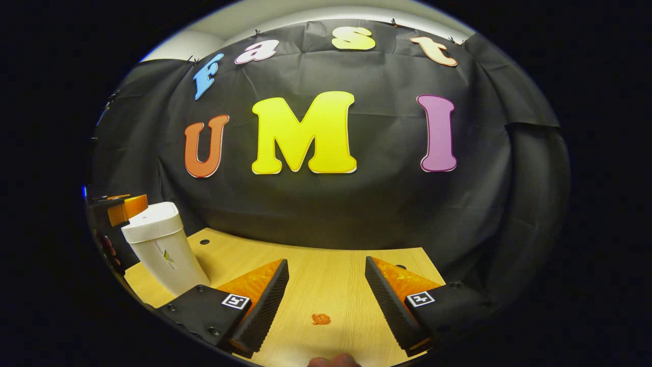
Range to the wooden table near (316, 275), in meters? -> 0.454 meters
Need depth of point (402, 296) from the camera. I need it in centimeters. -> 7.1 centimeters
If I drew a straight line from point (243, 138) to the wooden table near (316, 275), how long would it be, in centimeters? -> 59.2 centimeters
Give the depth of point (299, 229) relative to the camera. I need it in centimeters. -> 58.3 centimeters
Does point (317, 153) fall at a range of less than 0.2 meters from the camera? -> no
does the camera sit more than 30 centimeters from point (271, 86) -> yes
